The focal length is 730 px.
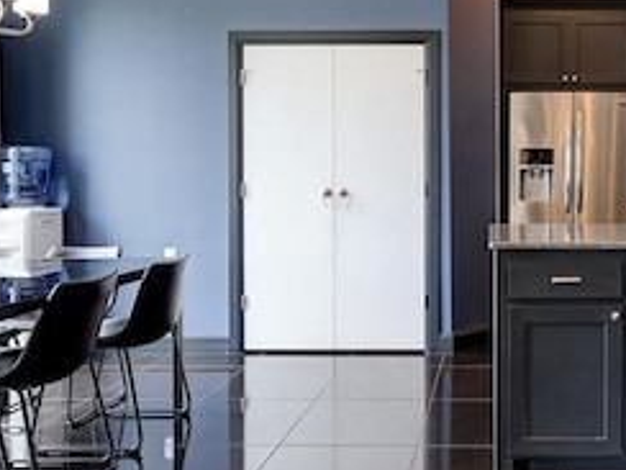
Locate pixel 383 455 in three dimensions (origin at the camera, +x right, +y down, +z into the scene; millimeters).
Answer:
(320, 921, 3174)

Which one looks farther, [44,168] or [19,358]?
[44,168]

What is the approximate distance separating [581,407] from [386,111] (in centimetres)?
269

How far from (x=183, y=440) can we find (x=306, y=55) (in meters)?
2.58

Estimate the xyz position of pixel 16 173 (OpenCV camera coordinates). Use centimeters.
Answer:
(-176, -41, 516)

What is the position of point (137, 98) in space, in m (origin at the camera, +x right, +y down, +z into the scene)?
(-1.10, -0.92, 5.27)

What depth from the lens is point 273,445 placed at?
341 cm

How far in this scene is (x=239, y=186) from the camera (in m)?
5.16

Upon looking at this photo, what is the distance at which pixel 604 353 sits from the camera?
2652 mm

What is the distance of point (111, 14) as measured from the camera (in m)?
5.25

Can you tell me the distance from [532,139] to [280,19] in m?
1.96

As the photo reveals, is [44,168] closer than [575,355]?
No

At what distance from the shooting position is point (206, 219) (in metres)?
5.23

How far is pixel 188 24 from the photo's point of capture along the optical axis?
5.15 m

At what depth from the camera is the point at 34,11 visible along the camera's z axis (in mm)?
3507

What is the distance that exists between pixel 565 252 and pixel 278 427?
1.67 meters

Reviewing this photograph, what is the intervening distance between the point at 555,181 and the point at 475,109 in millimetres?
863

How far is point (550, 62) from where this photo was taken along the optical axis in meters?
5.24

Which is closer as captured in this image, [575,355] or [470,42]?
[575,355]

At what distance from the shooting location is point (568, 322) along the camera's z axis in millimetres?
2687

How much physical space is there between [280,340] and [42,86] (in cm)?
231
